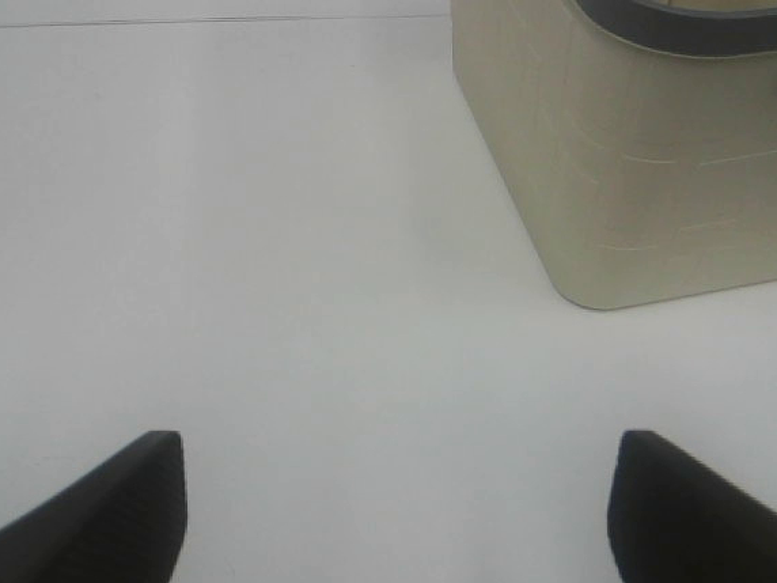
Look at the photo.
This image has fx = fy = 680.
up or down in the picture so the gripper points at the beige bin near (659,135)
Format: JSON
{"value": "up"}
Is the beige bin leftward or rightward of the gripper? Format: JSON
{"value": "right"}
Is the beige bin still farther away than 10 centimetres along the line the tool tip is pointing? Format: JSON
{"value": true}
